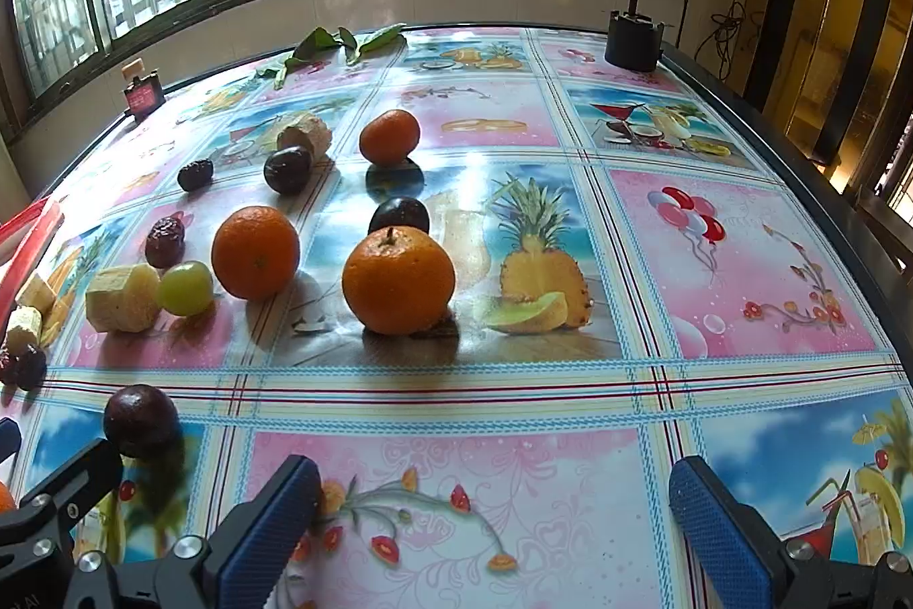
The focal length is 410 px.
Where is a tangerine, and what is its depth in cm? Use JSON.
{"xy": [391, 136], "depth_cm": 19.0}
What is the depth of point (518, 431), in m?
0.12
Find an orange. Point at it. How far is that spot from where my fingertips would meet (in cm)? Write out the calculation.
Where the fingertips would meet: at (496, 458), depth ≈ 12.9 cm
Orange: at (398, 279), depth ≈ 12.0 cm
Ahead = object depth − fingertip depth = 12.0 − 12.9 = -0.9 cm
Right of the fingertips ≈ -2.9 cm
Down from the fingertips ≈ -5.6 cm
Straight-line distance = √(ahead² + right² + down²) = √((-0.9)² + (-2.9)² + (-5.6)²) = 6.4 cm
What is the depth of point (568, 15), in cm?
91.2
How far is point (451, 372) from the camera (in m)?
0.13
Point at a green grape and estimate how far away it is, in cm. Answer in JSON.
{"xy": [186, 292], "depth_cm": 13.4}
